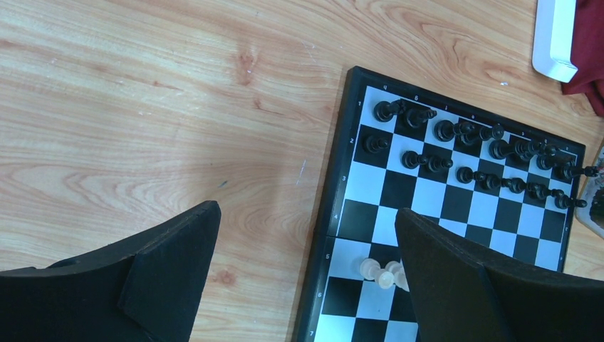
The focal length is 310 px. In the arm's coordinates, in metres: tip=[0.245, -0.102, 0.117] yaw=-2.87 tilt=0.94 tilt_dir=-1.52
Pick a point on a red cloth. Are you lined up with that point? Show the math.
Red cloth: pixel (585, 83)
Where the gripper would land if lowered straight down: (270, 200)
Error right in the image ~ 0.329 m
Error up in the image ~ 0.125 m
Image right, in the arm's axes = (cos(yaw), sin(yaw)) = (cos(-2.87), sin(-2.87)) = (-0.963, -0.268)
Image up, in the arm's axes = (-sin(yaw), cos(yaw)) = (0.268, -0.963)
Move = error right * image right + error up * image up = 0.329 * (-0.963, -0.268) + 0.125 * (0.268, -0.963) = (-0.283, -0.209) m
Goal = tip + move = (0.245, -0.102) + (-0.283, -0.209) = (-0.038, -0.311) m
Distance to move = sqrt((-0.283)**2 + (-0.209)**2) = 0.352 m
Lined up (within 0.02 m)? 0.352 >= 0.02, so no
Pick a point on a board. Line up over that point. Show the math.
Board: pixel (349, 311)
Where the gripper would land if lowered straight down: (270, 200)
Error right in the image ~ 0.066 m
Error up in the image ~ -0.091 m
Image right, in the arm's axes = (cos(yaw), sin(yaw)) = (cos(-2.87), sin(-2.87)) = (-0.963, -0.268)
Image up, in the arm's axes = (-sin(yaw), cos(yaw)) = (0.268, -0.963)
Move = error right * image right + error up * image up = 0.066 * (-0.963, -0.268) + (-0.091) * (0.268, -0.963) = (-0.088, 0.070) m
Goal = tip + move = (0.245, -0.102) + (-0.088, 0.070) = (0.157, -0.032) m
Distance to move = sqrt((-0.088)**2 + 0.070**2) = 0.112 m
Lined up to begin with (within 0.02 m)? 0.112 >= 0.02, so no
